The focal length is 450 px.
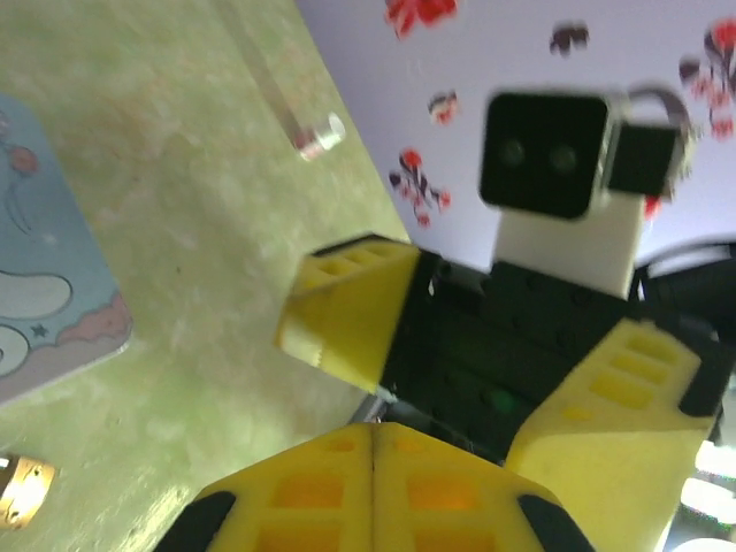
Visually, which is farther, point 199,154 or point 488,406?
point 199,154

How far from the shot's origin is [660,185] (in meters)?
0.140

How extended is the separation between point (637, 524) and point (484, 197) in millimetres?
111

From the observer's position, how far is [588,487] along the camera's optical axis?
8.2 cm

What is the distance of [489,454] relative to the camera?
0.158m

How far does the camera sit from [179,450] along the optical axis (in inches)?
11.67

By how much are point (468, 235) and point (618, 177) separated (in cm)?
53.6

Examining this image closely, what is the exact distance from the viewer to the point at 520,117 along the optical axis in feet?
0.494

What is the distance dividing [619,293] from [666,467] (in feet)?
0.250

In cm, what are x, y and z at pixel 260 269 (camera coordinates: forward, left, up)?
(39.6, 9.4, 0.5)

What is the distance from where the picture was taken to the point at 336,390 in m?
0.430

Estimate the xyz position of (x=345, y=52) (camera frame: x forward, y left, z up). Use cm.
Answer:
(62.9, 3.1, 31.3)

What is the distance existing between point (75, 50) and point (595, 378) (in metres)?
0.383

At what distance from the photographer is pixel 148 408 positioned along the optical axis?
0.288 m

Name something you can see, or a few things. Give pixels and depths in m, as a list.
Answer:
- pale-blue tin (46,288): 0.195 m

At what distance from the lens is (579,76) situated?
53.2 cm

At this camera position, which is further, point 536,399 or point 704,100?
point 704,100

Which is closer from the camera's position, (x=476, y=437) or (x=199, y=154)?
(x=476, y=437)
